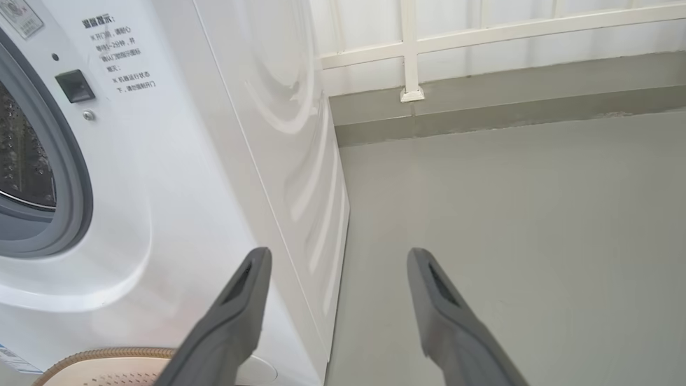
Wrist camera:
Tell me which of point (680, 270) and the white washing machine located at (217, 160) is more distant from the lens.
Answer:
Point (680, 270).
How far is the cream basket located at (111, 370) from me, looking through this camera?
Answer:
500 millimetres.
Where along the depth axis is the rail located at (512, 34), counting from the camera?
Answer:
1173 millimetres.
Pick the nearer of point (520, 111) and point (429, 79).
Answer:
Point (520, 111).
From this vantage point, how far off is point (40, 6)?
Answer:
250 millimetres.
